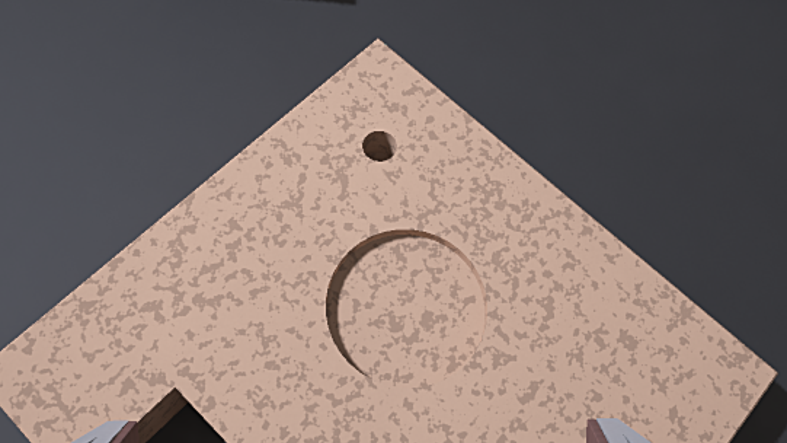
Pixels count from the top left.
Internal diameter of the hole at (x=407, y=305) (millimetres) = 39
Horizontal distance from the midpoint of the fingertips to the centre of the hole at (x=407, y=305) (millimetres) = 36
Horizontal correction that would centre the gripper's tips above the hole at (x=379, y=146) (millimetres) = 77
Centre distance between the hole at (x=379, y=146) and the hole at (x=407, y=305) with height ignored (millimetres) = 43
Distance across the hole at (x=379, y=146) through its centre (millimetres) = 9
